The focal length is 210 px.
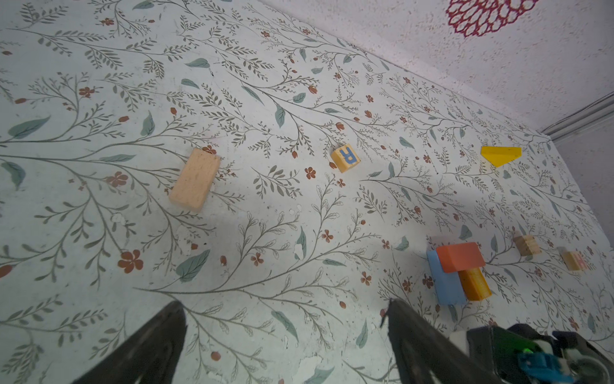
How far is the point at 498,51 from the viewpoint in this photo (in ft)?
1.60

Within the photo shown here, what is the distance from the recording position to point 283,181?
0.27 m

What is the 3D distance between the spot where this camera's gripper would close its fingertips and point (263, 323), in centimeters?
12.5

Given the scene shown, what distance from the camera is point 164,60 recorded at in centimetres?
28.4

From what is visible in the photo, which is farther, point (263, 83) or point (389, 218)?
point (263, 83)

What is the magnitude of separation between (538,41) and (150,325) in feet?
2.56

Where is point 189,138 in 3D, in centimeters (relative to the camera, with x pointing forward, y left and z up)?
(25.0, 11.5, 5.6)

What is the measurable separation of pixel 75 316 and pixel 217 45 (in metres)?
0.34

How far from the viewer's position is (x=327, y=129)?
32.9 centimetres

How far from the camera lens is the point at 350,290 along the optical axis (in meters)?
0.24

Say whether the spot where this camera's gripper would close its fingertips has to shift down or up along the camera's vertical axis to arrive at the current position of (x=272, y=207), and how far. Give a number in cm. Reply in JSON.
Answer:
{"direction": "up", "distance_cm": 3.3}

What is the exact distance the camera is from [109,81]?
0.811 ft

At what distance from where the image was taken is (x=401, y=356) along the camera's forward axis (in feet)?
0.28

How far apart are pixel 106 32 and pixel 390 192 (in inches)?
16.80

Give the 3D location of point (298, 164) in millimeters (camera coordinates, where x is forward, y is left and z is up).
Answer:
(285, -12, 32)

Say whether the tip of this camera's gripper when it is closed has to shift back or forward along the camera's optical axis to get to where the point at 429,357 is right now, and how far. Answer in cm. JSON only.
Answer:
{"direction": "back", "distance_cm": 2.6}

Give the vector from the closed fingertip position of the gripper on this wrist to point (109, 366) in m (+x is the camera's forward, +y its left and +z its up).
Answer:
(-0.033, 0.050, 0.004)

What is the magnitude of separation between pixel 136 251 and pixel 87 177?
0.08 meters

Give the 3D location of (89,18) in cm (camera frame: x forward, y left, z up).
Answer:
(27.3, 25.2, 20.5)

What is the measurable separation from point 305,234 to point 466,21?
55.2 cm

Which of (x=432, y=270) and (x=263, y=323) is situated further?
(x=432, y=270)

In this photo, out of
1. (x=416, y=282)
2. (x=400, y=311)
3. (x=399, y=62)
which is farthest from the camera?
(x=399, y=62)

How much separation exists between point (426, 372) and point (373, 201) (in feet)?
0.78

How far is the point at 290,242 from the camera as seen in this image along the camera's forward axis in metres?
0.24

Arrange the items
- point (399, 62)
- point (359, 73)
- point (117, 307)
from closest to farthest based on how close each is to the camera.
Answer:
1. point (117, 307)
2. point (359, 73)
3. point (399, 62)

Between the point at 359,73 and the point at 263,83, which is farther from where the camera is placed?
the point at 359,73

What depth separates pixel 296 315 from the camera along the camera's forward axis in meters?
0.21
